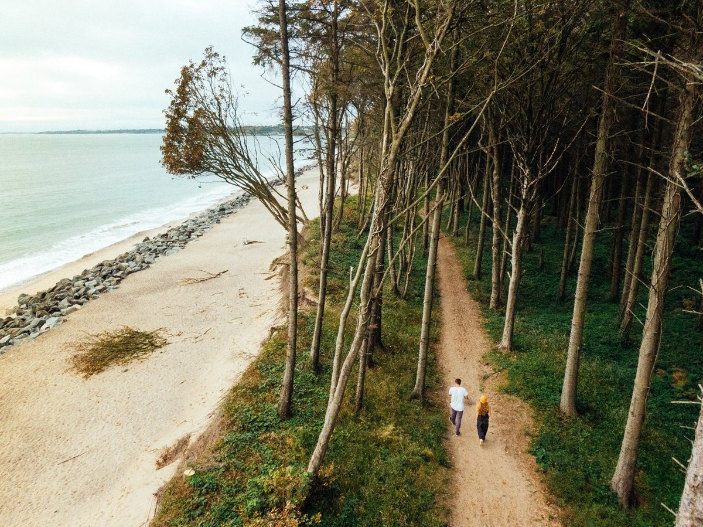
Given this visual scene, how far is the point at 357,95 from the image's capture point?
46.9 ft

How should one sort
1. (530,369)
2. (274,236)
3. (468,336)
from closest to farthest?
(530,369) < (468,336) < (274,236)

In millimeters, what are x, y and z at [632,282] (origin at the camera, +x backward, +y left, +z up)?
(-13359, -9957, -685)

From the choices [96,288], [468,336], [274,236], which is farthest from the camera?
[274,236]

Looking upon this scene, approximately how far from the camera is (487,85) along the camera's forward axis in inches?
503

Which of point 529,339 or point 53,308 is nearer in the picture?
point 529,339

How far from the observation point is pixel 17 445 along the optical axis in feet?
38.4

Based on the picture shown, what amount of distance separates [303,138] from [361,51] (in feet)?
11.1

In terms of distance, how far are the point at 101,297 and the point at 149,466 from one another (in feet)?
49.6

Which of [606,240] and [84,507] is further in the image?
[606,240]

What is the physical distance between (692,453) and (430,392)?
340 inches

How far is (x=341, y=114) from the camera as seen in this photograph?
1514 cm

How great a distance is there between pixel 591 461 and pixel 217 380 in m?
11.9

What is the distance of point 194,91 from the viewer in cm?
1007

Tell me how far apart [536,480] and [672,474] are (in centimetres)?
280

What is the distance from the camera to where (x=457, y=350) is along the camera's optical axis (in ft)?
47.7

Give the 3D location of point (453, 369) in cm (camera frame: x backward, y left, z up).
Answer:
(-1341, -364, -377)

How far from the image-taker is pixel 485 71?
1221cm

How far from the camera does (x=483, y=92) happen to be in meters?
12.8

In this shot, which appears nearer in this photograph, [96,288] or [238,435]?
[238,435]

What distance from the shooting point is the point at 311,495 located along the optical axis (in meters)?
7.95

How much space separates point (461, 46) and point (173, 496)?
13.4 m

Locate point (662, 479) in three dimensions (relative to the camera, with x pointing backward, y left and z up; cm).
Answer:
(-826, -681, -474)
